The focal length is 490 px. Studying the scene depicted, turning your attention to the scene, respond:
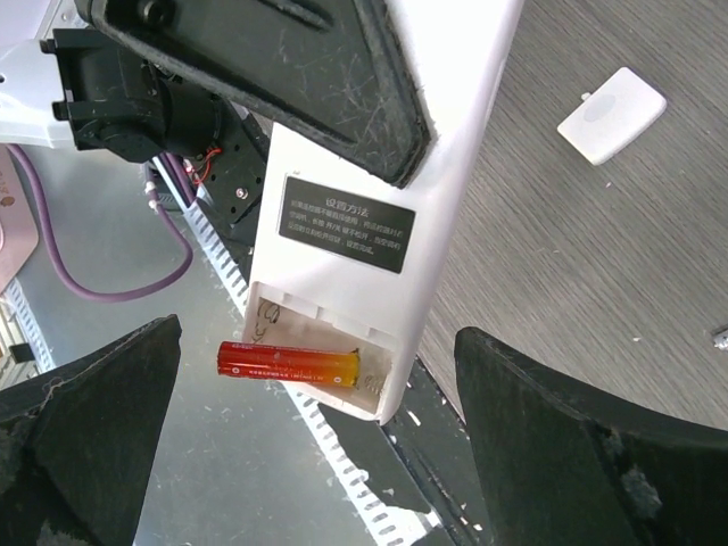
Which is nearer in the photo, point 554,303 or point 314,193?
point 314,193

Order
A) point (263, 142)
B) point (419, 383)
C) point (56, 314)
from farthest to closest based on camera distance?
point (56, 314)
point (263, 142)
point (419, 383)

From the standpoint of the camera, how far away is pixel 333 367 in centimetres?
14.3

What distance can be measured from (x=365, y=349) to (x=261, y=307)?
0.115ft

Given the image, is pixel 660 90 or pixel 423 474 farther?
pixel 423 474

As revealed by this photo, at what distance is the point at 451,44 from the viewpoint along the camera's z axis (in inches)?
4.25

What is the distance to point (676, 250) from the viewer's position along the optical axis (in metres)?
0.296

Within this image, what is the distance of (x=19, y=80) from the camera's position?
1.019 feet

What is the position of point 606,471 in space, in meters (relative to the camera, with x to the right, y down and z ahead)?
(0.034, 0.028, 0.072)

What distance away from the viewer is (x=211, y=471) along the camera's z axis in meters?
0.502

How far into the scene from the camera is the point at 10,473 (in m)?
0.065

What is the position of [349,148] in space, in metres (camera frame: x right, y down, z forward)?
(-0.003, -0.028, 0.112)

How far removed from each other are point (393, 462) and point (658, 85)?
0.312 m

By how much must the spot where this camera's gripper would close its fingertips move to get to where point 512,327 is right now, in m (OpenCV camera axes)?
(0.116, 0.020, 0.196)

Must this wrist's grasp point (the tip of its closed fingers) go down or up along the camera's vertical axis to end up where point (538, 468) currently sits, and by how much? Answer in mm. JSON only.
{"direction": "down", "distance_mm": 19}

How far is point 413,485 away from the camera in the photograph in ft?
1.266

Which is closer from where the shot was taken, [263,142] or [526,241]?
[526,241]

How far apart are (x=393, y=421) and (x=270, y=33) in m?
0.336

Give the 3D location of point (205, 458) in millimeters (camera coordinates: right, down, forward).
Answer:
(-167, 196, 504)

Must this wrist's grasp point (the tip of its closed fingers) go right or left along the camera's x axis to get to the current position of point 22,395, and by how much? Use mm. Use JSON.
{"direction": "left", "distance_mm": 45}

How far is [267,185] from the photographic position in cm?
13.5

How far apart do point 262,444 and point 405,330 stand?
377mm

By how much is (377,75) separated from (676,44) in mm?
265

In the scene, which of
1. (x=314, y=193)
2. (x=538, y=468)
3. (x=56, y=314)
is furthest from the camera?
(x=56, y=314)

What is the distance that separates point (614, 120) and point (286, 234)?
0.815ft

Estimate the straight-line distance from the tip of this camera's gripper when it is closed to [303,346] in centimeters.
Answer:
0.8

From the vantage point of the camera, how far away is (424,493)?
0.385 metres
